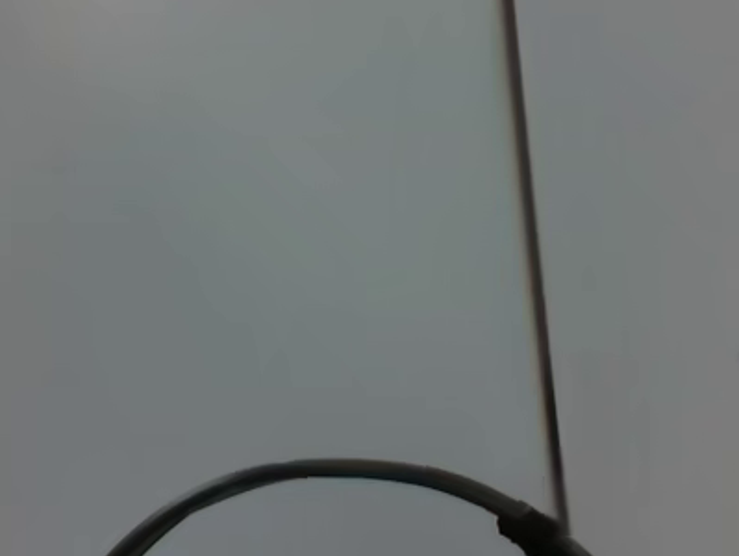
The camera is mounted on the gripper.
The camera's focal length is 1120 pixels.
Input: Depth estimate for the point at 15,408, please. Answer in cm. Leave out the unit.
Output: 52.7
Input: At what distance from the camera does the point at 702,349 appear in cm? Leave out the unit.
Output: 44.7
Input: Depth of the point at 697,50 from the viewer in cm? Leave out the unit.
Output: 45.0
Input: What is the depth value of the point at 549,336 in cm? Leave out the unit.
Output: 46.2
